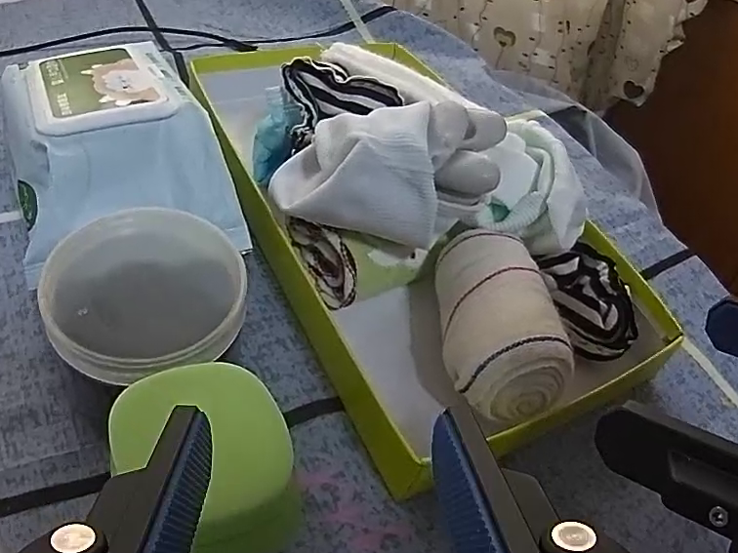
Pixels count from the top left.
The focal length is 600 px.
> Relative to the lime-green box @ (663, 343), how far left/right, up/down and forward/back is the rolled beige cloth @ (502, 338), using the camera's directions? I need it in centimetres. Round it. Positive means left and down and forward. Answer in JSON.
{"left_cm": 10, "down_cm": -1, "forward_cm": -4}
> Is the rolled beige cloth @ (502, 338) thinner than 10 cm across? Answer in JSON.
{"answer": true}
